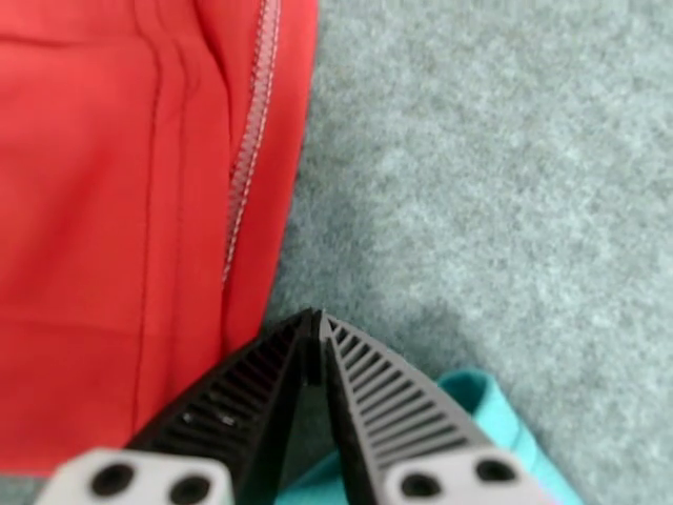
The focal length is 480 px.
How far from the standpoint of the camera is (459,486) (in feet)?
0.229

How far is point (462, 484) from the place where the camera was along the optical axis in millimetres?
70

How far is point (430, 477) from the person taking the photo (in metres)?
0.072
